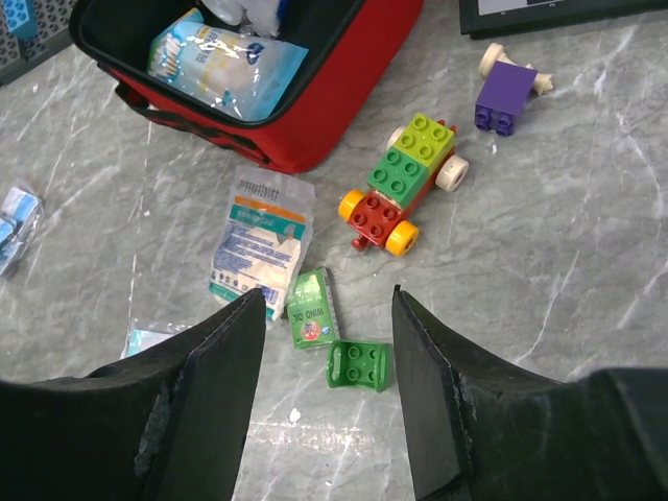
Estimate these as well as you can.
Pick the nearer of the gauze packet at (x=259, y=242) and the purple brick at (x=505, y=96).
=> purple brick
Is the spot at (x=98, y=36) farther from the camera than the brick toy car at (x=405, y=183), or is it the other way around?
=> spot at (x=98, y=36)
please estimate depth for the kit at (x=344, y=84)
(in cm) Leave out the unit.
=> 31.6
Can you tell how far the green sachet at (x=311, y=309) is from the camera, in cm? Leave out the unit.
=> 31.9
